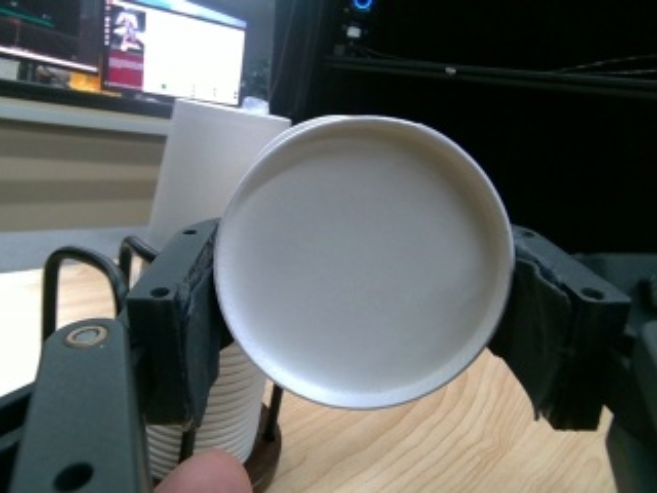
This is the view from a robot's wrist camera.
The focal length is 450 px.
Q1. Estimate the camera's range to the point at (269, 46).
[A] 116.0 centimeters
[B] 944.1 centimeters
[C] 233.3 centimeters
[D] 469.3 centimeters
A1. [C]

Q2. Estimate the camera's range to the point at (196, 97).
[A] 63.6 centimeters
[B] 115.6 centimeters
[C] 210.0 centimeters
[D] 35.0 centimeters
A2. [C]

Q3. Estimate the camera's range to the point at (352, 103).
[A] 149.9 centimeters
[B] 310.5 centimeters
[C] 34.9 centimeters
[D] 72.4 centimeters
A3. [A]

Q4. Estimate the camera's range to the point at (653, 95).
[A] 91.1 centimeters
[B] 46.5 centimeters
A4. [A]

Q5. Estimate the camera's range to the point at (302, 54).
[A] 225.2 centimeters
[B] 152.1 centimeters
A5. [B]

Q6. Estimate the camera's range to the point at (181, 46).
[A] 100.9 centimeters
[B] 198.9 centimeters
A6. [B]

